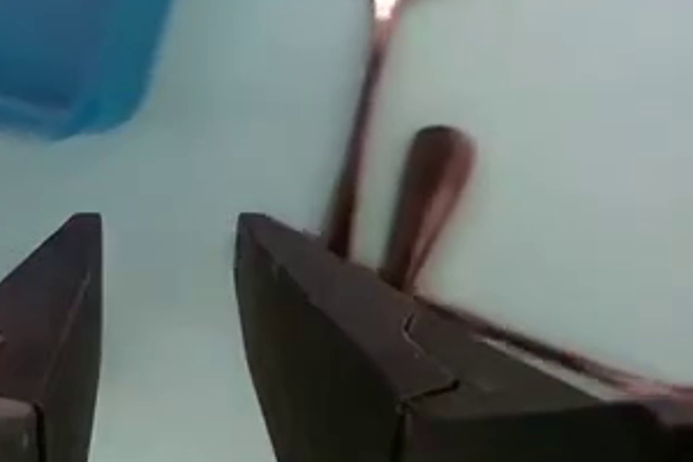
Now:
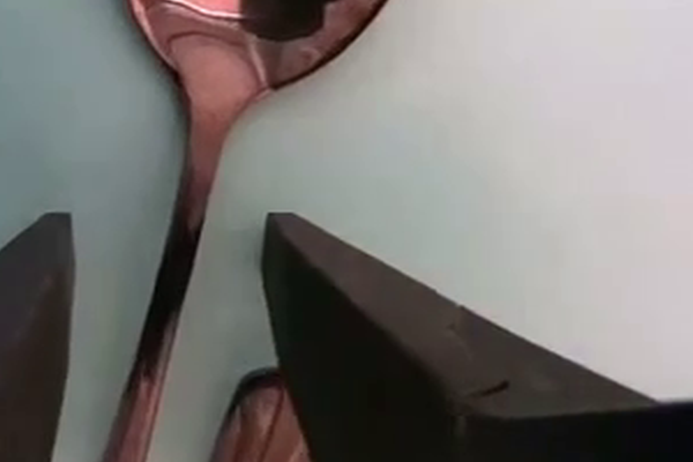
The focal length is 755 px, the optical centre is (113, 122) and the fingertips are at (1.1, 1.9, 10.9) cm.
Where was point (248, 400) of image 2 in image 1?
[428, 137]
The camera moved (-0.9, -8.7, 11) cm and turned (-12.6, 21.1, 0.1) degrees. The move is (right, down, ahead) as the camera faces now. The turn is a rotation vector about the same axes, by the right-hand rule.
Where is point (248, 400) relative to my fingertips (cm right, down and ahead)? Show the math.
In image 1: (428, 137)
Lens distortion: small
Without the rotation = (428, 137) rotated by (12.6, -21.1, -0.1) degrees = (135, -28)
Parallax in y = -28 − 400 = -428 px
Pixels from centre = -28 − 122 = -150 px
Depth = (focal length × move down − pixels from centre × move ahead) ÷ parallax = (755 × (-8.7) − (-150) × 11) ÷ (-428) = (-6568.5 − (-1650)) ÷ (-428) = -4918.5 ÷ (-428) = 11.5 cm
Right of the camera = (x − centre x) × depth ÷ focal length = (248 − 113) × 11.5 ÷ 755 = 2.1 cm
Down from the camera = (y − centre y) × depth ÷ focal length = (400 − 122) × 11.5 ÷ 755 = 4.2 cm
From the fingertips = (right, down, depth) − fingertips = (2.1, 4.2, 11.5) − (1.1, 1.9, 10.9) = (1.0, 2.3, 0.6) cm
Would the fingertips close on that exact spot? no
